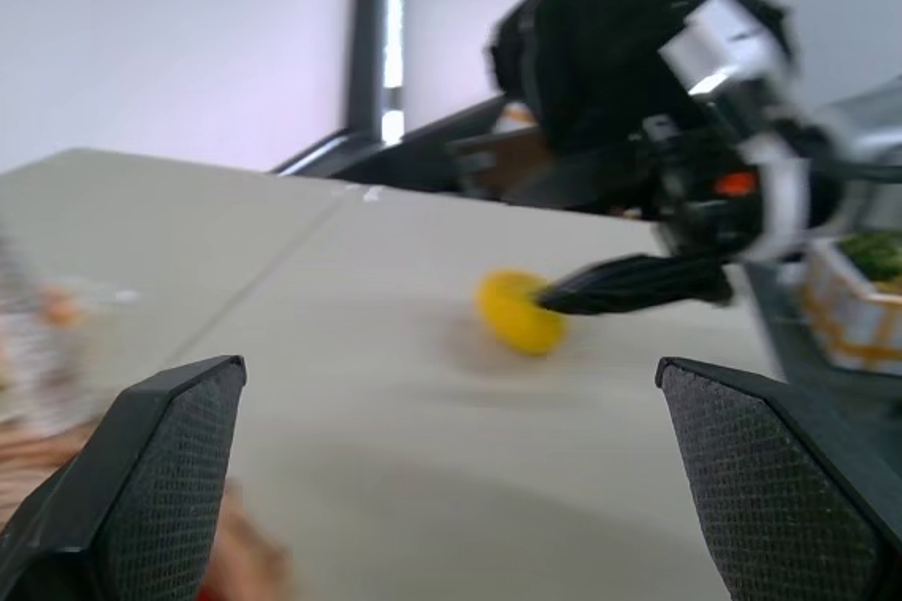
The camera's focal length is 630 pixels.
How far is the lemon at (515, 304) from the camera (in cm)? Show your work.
Physical size ≈ 6.4 cm
Edges: (501, 271), (538, 356)
Size in the image = sqrt((538 - 501)^2 + (356 - 271)^2) = 93 px
Distance = focal length * physical size / size in the image = 630 * 6.4 / 93 = 43.4 cm
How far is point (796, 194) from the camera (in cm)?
25.0
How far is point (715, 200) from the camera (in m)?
0.260
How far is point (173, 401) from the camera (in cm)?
7.5
